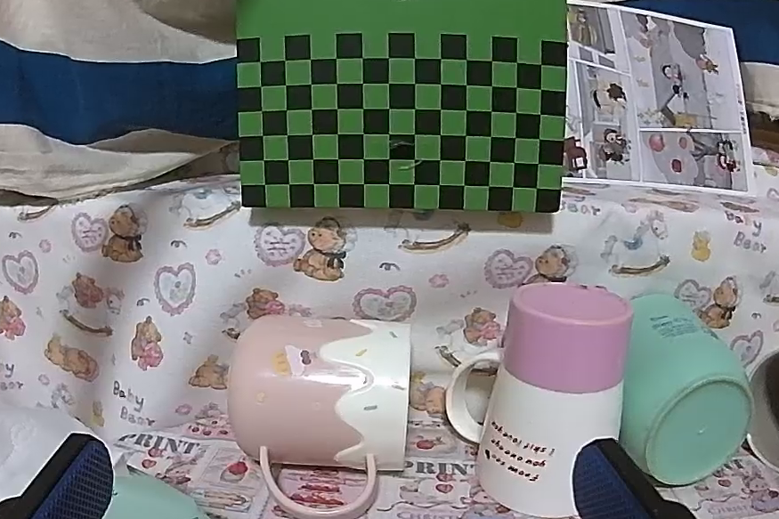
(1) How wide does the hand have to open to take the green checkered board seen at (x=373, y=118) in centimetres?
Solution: 9.3 centimeters
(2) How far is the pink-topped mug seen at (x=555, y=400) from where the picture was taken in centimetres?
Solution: 23.8 centimeters
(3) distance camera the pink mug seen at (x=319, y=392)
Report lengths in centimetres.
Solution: 26.3 centimeters
